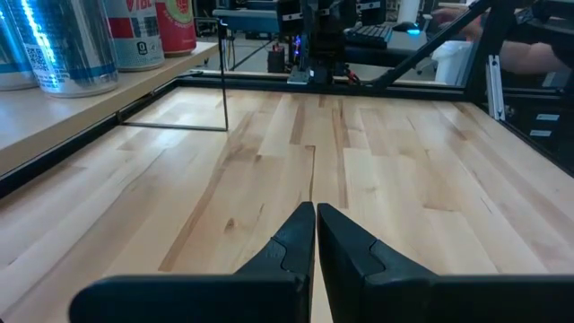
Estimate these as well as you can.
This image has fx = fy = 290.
Where along the depth axis is the spot at pixel (277, 248), counting from the camera? I need it in centimeters. A rough figure will do. Don't use digits.

Seven centimetres.

Where along the depth axis is the spot at pixel (362, 189), counting from the camera? I need it in centimeters. A rough figure will do. Don't use digits.

Thirty-seven centimetres.

Where along the depth axis is the spot at pixel (334, 179), counting from the camera? I need it in centimeters. A rough figure will do. Don't use digits.

Thirty-nine centimetres.

Where along the depth axis is the spot at pixel (267, 132), counting from the camera? I need it in centimeters. A rough figure will do. Don't use digits.

Fifty-two centimetres.

Where along the depth axis is the spot at pixel (382, 68), counting from the camera? I need it in centimeters. A rough figure will do. Don't use digits.

Ninety-eight centimetres.

Where along the depth axis is the spot at pixel (220, 173), counting from the camera? I need it in centimeters. A rough figure will do. Don't use digits.

Forty centimetres.

